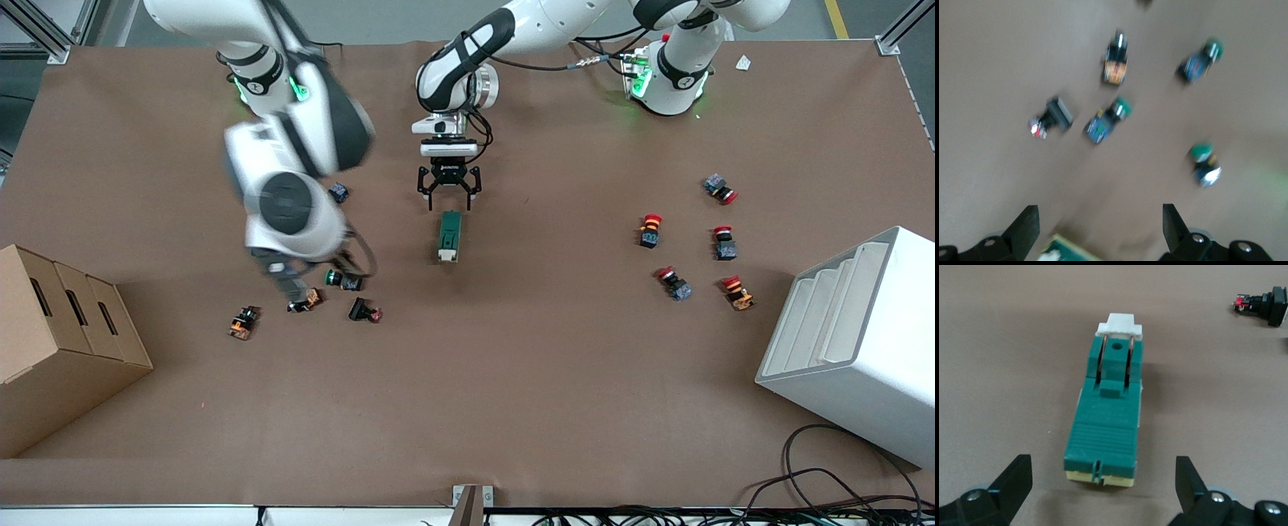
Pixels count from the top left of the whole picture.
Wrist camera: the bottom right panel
How wide is the load switch @ x=1108, y=424, for grasping purposes (inches)? Return JSON.
Answer:
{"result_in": 1.8}
Can you tell how far the load switch @ x=1108, y=424 is from the camera (inches)? Return JSON.
Answer:
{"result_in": 6.5}
